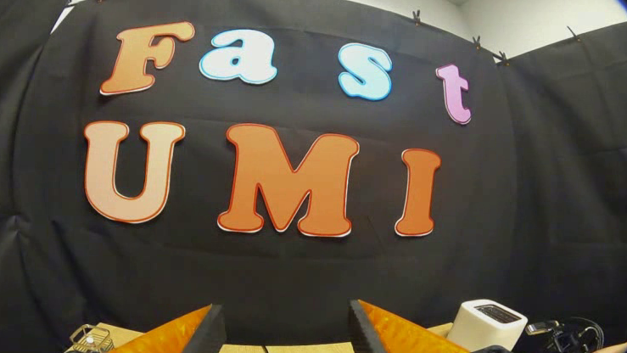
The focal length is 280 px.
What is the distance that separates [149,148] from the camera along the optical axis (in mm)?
573

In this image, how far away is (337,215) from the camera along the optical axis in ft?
2.176

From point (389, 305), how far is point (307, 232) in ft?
1.231

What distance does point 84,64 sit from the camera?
0.576 meters

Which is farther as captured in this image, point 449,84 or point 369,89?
point 449,84

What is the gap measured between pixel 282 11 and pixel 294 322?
118.4cm

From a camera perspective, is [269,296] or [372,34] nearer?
[269,296]

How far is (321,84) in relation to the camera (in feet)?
2.511

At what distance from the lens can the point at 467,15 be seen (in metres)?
2.210

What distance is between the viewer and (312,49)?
804 mm

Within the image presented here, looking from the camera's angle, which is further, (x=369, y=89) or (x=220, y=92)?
(x=369, y=89)

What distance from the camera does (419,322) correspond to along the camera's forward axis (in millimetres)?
726

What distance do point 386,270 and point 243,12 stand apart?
1104 millimetres

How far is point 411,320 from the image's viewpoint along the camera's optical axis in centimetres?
71.6

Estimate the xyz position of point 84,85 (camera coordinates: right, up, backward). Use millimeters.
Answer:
(-701, 340, -564)

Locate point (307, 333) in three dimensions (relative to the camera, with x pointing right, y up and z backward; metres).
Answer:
(-0.002, -0.487, -0.624)

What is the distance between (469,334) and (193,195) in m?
0.828

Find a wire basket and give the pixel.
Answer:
(90, 338)
